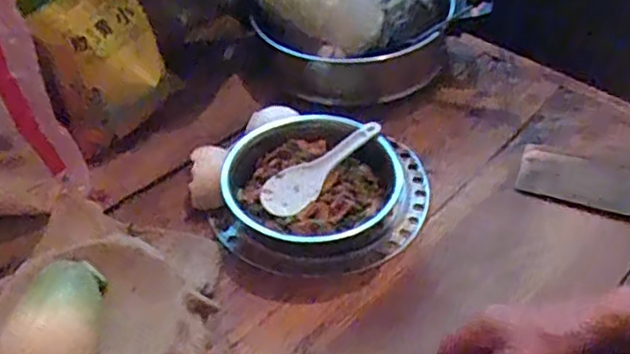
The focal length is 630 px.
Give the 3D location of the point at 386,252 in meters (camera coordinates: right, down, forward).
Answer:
(0.087, 0.091, 0.761)

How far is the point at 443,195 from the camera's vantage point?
82.2cm

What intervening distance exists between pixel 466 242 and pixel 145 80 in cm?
46.8

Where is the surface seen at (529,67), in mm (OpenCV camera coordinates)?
(330, -169, 971)

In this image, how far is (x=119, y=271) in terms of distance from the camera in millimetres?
610

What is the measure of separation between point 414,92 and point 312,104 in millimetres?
151

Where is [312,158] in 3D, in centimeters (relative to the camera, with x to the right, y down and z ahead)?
(-0.3, -2.4, 82.1)

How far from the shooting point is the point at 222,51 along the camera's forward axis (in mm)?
919

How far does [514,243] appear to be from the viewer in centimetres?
76.2

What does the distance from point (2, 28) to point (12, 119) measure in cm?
11.0

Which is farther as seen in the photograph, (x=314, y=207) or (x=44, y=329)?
(x=314, y=207)

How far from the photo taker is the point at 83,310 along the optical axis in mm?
542

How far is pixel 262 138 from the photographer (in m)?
0.803

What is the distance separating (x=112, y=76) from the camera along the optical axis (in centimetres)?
83.1

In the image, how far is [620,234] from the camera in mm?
754

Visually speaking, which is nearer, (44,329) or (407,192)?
(44,329)

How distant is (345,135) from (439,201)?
0.148 meters

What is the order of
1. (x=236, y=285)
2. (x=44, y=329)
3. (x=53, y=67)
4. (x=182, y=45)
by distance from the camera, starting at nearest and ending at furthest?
(x=44, y=329)
(x=236, y=285)
(x=53, y=67)
(x=182, y=45)

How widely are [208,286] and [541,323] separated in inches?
15.26

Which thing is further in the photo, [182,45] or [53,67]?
[182,45]

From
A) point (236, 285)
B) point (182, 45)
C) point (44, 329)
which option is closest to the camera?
point (44, 329)

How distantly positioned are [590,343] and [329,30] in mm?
643

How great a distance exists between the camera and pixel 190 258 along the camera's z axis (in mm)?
737
